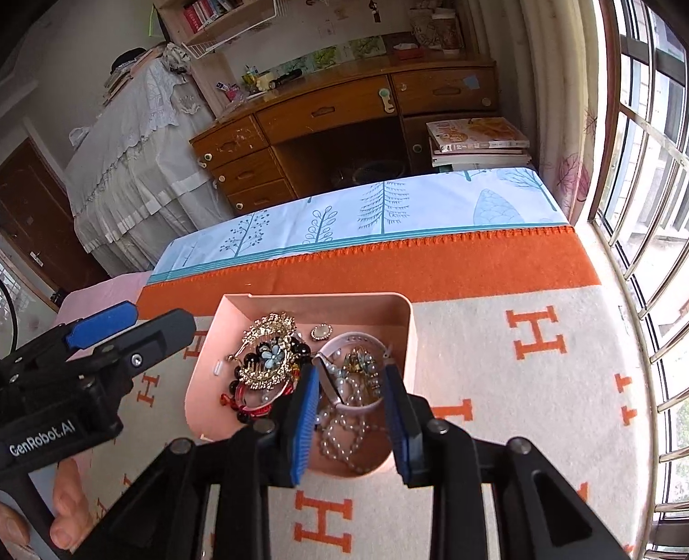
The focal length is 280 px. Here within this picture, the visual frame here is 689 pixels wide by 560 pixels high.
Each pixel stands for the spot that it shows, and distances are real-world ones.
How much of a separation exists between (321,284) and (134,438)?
313 mm

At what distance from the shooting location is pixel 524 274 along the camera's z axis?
0.707ft

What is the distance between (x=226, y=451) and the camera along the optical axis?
0.213ft

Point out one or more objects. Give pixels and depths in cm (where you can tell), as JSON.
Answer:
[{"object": "tray", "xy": [408, 313], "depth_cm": 19.1}, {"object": "pearl strand", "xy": [343, 437]}, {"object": "pale pink band", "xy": [348, 339]}]

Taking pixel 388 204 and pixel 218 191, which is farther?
pixel 218 191

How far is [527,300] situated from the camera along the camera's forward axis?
0.200m

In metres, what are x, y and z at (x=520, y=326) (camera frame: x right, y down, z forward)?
(0.141, 0.035, 0.190)

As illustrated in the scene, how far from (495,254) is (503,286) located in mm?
38

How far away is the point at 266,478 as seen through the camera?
5.7 centimetres

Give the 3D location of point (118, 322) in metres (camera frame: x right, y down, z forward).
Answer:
(-0.158, 0.026, 0.146)

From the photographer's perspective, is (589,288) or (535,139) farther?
(535,139)

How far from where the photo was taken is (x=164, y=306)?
1.206 ft

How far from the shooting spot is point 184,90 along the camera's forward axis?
93.3cm

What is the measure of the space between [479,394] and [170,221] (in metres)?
1.475

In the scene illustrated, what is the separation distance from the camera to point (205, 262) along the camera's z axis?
39.6cm

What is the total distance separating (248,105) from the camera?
0.944 m

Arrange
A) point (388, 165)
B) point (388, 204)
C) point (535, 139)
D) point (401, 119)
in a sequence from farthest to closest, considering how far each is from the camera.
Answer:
point (388, 165) > point (401, 119) > point (535, 139) > point (388, 204)

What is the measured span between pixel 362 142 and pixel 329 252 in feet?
3.344
